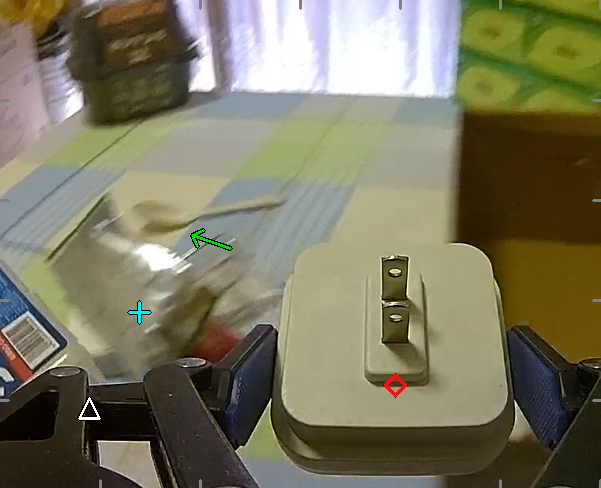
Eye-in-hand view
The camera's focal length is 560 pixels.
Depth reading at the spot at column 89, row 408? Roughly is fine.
86 millimetres
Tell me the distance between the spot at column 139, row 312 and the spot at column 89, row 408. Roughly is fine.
292 millimetres
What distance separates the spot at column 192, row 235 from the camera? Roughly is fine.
564 millimetres
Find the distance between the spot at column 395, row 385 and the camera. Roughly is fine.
120 millimetres
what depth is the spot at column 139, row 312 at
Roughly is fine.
368 millimetres
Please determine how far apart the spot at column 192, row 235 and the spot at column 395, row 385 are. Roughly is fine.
463 millimetres
